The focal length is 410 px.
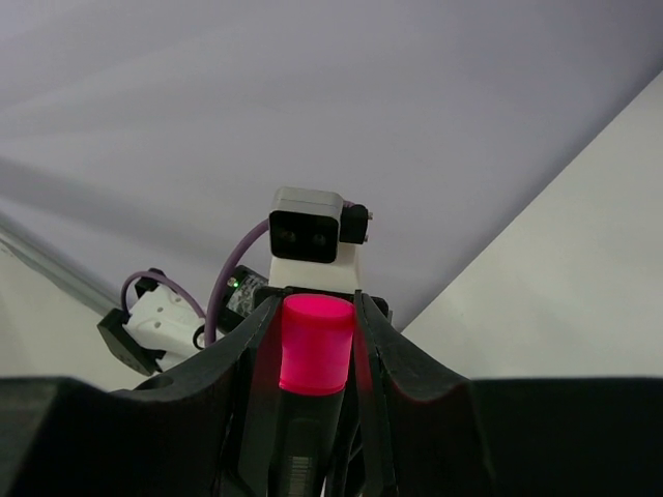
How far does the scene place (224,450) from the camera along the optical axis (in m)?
0.066

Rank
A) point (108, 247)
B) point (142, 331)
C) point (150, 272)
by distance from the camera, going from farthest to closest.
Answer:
point (108, 247), point (150, 272), point (142, 331)

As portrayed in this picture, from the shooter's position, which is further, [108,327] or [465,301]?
[465,301]

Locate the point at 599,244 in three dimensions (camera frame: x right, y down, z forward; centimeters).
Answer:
(30.0, -0.8, 45.8)

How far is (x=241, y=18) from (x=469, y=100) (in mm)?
362

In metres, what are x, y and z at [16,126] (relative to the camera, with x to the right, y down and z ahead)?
(-0.509, -0.200, 0.650)

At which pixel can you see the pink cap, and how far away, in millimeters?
(312, 347), 144 millimeters

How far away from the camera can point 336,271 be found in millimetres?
249

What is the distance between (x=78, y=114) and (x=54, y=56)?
84mm

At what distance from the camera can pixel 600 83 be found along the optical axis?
61.3 centimetres

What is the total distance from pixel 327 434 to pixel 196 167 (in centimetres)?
58.5

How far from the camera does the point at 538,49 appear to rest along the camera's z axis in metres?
0.599

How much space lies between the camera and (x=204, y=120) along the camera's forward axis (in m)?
0.643

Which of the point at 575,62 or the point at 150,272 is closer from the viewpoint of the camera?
the point at 150,272

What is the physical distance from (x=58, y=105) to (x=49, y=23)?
0.114 metres

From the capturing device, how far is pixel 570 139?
2.111ft

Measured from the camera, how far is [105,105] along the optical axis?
63.4 cm

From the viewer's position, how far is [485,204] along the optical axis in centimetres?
68.7
